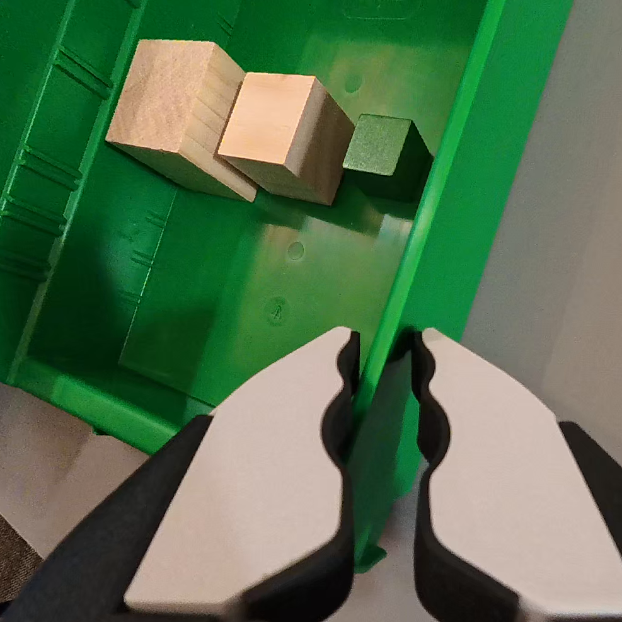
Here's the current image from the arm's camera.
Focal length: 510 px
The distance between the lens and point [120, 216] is 27.3 centimetres.
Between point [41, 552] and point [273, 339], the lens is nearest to point [273, 339].
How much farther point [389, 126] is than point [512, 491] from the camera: 12.9 centimetres.
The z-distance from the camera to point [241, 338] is 25.1 centimetres.
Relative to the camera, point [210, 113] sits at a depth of 23.5 centimetres.
